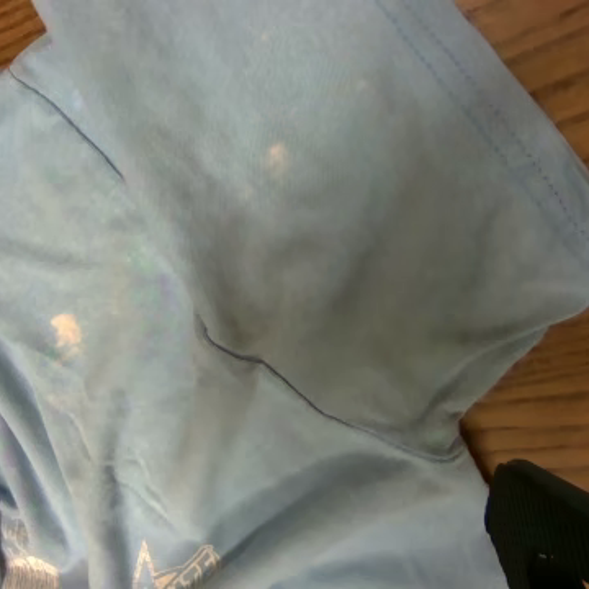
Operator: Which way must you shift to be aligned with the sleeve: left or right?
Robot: right
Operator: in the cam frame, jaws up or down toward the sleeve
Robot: up
